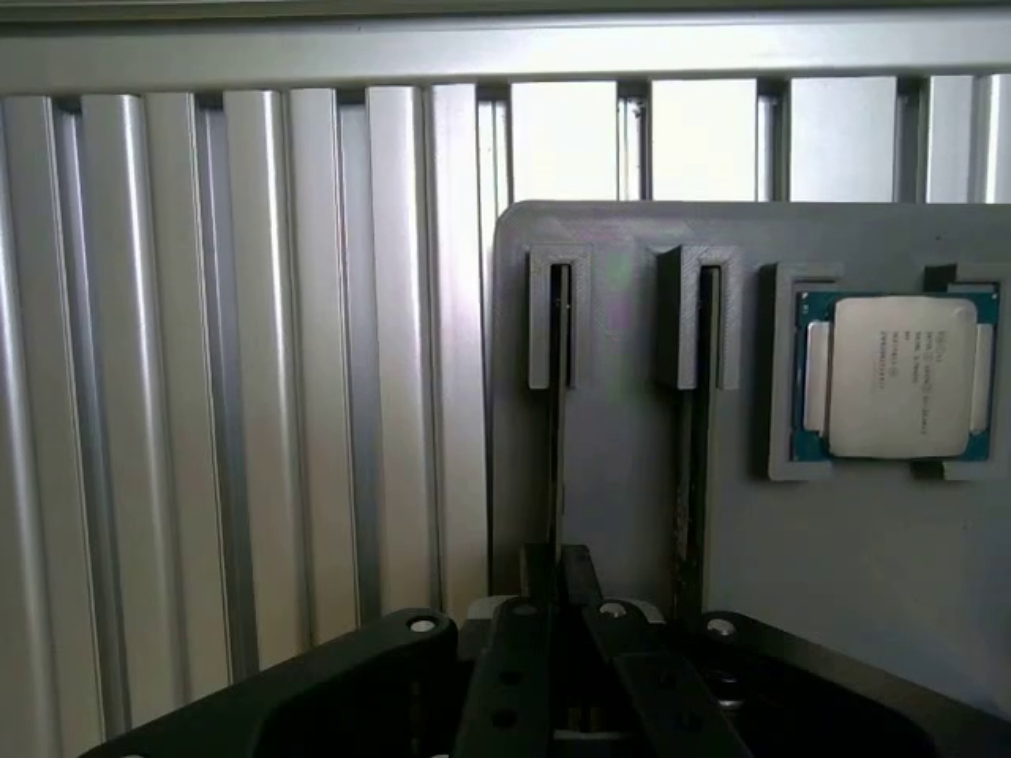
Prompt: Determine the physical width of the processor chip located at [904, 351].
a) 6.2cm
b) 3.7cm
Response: b

